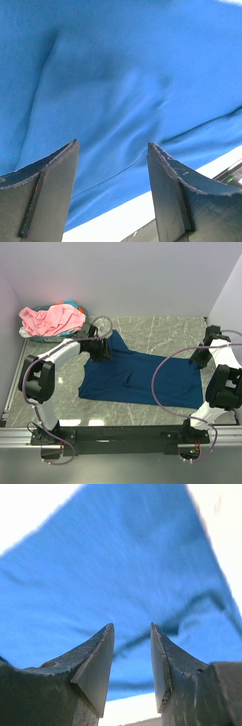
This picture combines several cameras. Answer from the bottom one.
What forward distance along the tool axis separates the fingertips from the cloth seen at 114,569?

~3.1in

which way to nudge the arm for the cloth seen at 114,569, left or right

left

